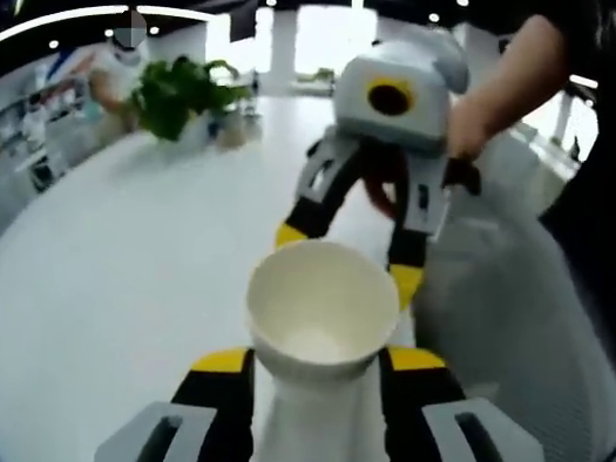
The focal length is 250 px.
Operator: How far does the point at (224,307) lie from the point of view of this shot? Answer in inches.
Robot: The point at (224,307) sits about 10 in away.
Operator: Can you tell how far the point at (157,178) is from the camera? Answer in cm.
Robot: Maybe 53 cm.
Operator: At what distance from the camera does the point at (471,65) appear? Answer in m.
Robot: It's roughly 3.10 m from the lens.
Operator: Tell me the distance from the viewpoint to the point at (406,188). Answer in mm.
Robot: It's 163 mm away.
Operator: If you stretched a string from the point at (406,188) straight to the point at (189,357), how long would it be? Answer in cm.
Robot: Somewhere around 25 cm.
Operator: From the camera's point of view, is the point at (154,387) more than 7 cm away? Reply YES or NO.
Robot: YES
